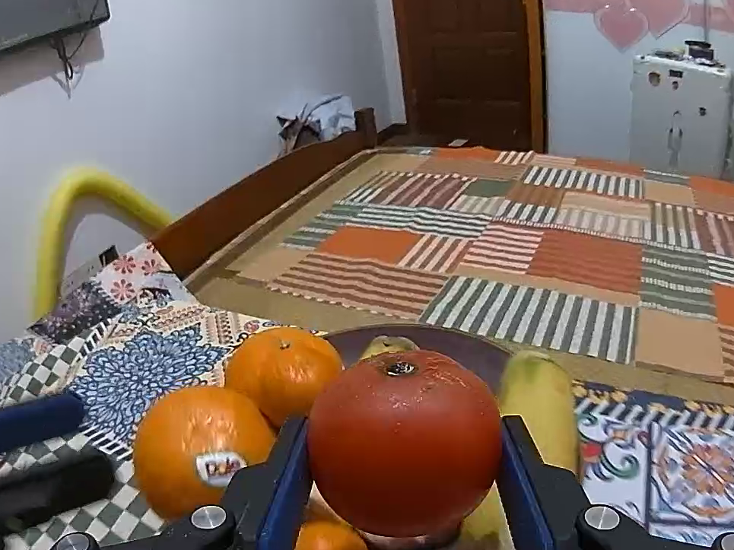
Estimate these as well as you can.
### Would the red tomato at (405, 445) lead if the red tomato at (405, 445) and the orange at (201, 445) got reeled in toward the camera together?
Yes.

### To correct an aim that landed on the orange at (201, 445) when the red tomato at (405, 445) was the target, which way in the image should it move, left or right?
Right.

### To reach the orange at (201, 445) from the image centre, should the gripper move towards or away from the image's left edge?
Towards.

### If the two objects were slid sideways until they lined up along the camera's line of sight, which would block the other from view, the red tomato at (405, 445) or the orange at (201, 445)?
The red tomato.

